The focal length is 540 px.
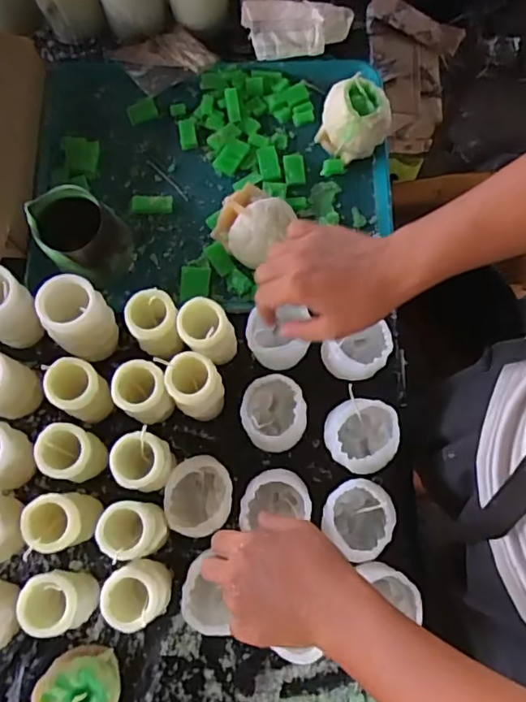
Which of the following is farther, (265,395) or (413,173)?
(413,173)

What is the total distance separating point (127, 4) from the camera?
2.209ft

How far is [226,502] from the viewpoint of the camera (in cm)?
54.2

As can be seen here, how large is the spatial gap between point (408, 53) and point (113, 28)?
0.637 meters

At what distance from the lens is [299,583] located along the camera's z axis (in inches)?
16.07

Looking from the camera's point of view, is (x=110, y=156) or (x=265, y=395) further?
(x=110, y=156)

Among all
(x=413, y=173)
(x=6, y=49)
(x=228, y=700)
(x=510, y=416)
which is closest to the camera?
(x=510, y=416)

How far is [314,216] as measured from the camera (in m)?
0.673

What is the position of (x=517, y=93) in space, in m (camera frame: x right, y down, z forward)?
(0.697, -0.704, 1.484)

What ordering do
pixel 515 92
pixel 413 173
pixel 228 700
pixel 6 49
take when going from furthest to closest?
pixel 515 92 → pixel 413 173 → pixel 6 49 → pixel 228 700

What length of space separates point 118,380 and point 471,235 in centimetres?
34.6

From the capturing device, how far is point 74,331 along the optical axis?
551 mm

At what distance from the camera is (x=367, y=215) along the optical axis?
674mm

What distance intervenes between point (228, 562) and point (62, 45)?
0.694m

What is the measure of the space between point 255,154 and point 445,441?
0.411 m

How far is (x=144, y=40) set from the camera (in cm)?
70.5

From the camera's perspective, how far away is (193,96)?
2.328 feet

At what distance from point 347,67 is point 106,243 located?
1.304 ft

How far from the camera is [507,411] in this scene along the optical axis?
439 millimetres

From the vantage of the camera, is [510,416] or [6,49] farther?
[6,49]

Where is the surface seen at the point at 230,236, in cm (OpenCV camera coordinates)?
(-3.6, -13.0, 61.1)

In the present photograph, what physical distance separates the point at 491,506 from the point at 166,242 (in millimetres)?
460

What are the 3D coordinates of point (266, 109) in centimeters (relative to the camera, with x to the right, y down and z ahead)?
(0.5, -31.2, 69.9)
